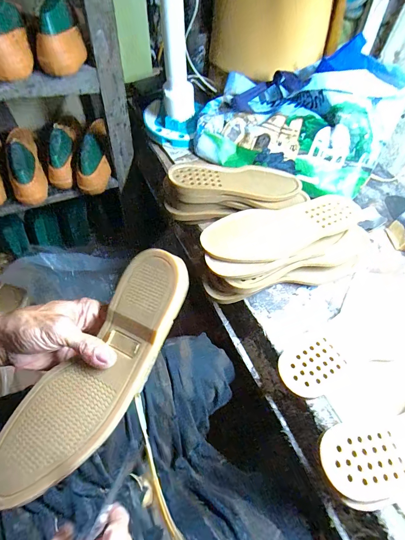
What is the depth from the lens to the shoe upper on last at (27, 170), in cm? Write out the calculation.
Opposite edges: (13, 128), (37, 205)
Physical span parallel to the image plane ≈ 20.8 cm
Apparent span = √((37 − 13)² + (205 − 128)²) = 81 px
Focal length ≈ 290 px
Depth = focal length × physical span ÷ apparent span = 290 × 20.8 ÷ 81 = 74.5 cm
